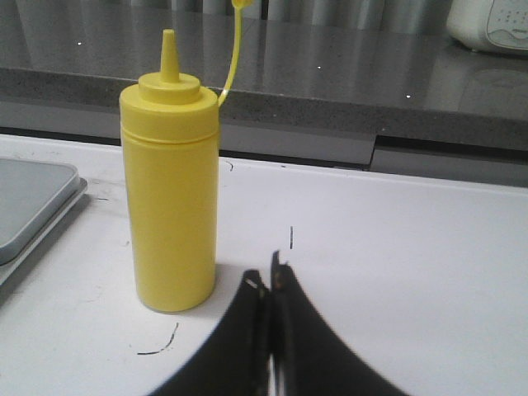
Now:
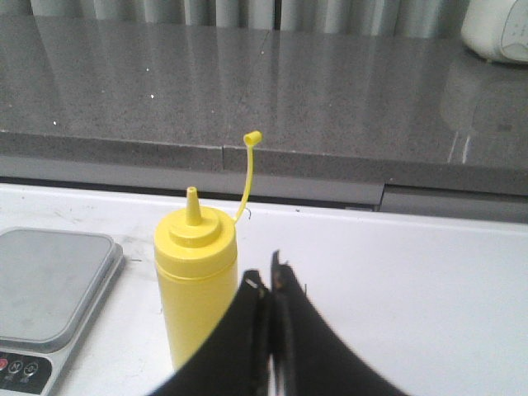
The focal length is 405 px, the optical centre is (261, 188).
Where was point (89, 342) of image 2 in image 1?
[38, 268]
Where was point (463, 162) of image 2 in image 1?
[458, 111]
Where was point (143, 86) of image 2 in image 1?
[122, 43]
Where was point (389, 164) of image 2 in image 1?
[382, 111]
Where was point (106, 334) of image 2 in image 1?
[60, 261]
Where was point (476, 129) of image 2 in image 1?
[468, 91]
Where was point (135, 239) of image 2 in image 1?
[103, 181]
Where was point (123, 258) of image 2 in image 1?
[87, 195]
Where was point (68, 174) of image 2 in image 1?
[32, 119]
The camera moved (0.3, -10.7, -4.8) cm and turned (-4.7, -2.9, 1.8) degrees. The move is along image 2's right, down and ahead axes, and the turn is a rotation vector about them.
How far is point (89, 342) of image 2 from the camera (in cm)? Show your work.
Same point in image 1: (38, 268)
Lens distortion: small
Without the rotation = (38, 268) rotated by (4.7, 2.9, -1.8) degrees = (69, 239)
Shift in y = 239 - 342 = -103 px
Pixels from centre = 239 - 188 = 51 px
Depth = (focal length * move down - pixels from centre * move ahead) / shift = (405 * (-10.7) - 51 * (-4.8)) / (-103) = (-4333.5 - (-244.8)) / (-103) = -4088.7 / (-103) = 39.7 cm
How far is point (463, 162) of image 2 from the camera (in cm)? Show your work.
Same point in image 1: (458, 111)
Lens distortion: small
Without the rotation = (458, 111) rotated by (4.7, 2.9, -1.8) degrees = (485, 67)
Shift in y = 67 - 162 = -95 px
Pixels from centre = 67 - 188 = -121 px
Depth = (focal length * move down - pixels from centre * move ahead) / shift = (405 * (-10.7) - (-121) * (-4.8)) / (-95) = (-4333.5 - 580.8) / (-95) = -4914.3 / (-95) = 51.7 cm
